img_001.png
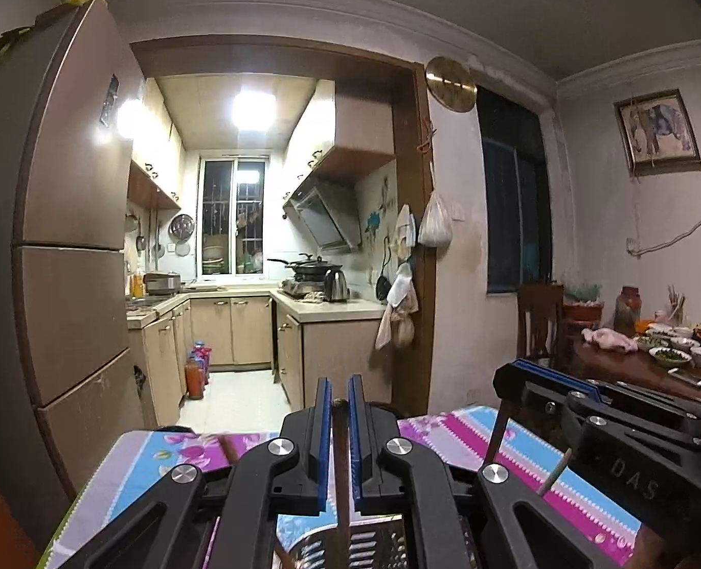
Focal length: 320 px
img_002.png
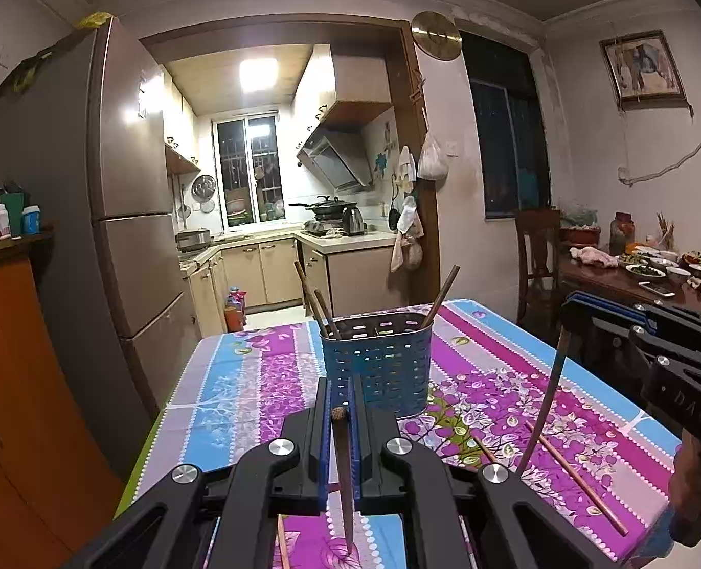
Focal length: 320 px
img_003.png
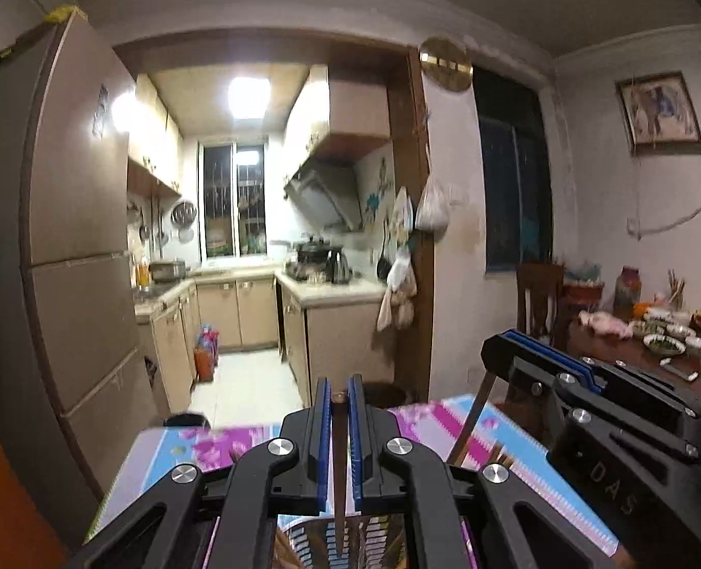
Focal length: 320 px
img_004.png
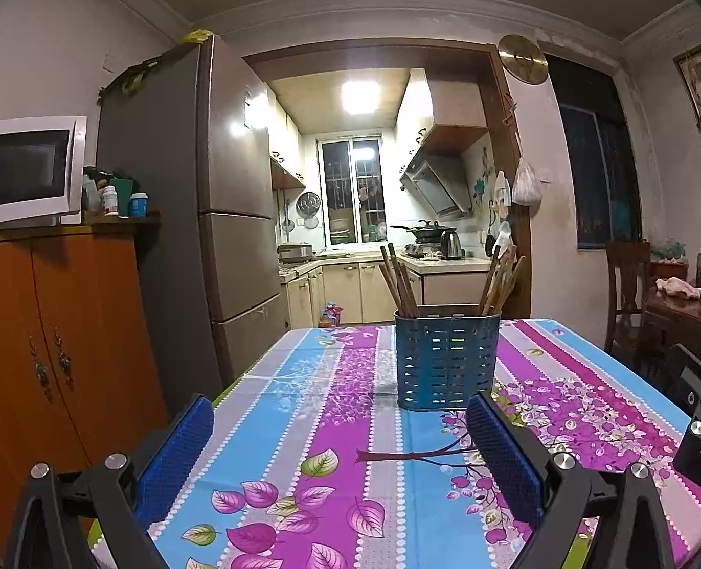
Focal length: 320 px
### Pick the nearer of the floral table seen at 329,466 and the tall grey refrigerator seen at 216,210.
the floral table

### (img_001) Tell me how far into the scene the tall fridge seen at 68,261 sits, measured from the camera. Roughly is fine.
0.5 m

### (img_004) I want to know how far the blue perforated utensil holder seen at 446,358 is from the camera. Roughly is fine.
0.4 m

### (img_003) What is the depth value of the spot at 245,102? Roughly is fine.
2.3 m

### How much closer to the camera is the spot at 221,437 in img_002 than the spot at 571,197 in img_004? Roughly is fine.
1.1 m

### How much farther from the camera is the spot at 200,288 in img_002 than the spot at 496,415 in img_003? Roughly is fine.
1.3 m

